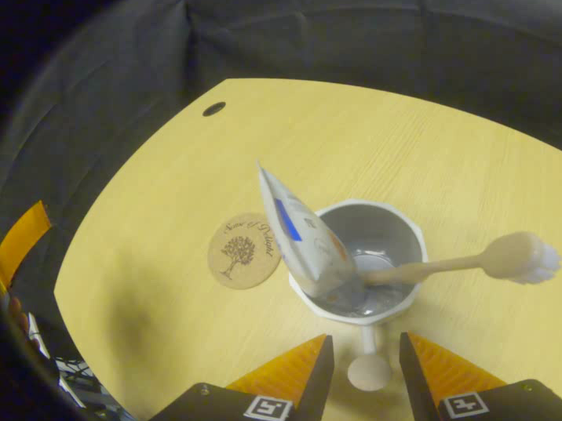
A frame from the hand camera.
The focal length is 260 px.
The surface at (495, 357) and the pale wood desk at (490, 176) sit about 238 mm from each other.
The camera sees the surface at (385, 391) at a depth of 147 mm.
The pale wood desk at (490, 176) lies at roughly 237 mm from the camera.
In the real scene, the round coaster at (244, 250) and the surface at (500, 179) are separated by 319 mm, point to point.
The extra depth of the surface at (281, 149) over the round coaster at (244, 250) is 95 mm.
